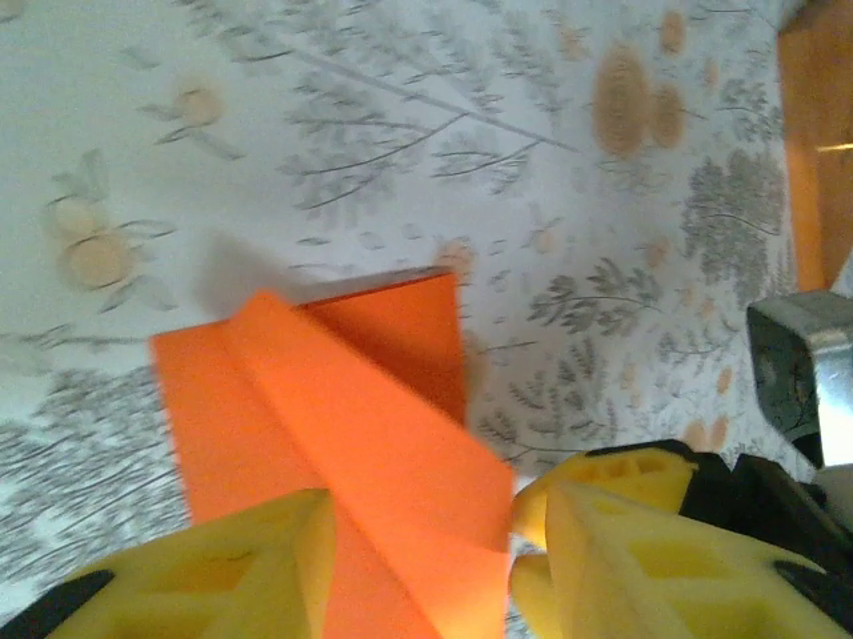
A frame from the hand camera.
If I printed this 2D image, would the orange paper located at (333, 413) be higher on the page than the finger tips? yes
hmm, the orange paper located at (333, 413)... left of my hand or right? left
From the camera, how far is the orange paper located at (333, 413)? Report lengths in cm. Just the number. 14.5
